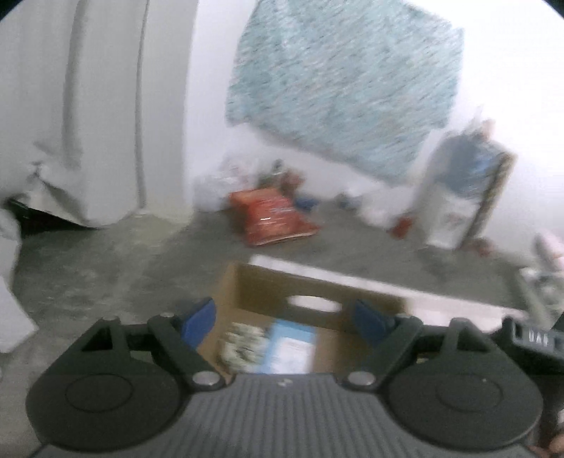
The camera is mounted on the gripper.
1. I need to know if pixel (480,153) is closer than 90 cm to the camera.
no
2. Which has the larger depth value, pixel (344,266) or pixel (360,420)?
pixel (344,266)
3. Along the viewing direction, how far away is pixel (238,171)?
roughly 144.6 cm
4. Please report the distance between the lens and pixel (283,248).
roughly 129.0 cm
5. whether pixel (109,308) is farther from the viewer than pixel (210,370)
yes
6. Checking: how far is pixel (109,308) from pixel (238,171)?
roughly 99.1 cm
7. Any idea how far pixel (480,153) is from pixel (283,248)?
roughly 129.2 cm
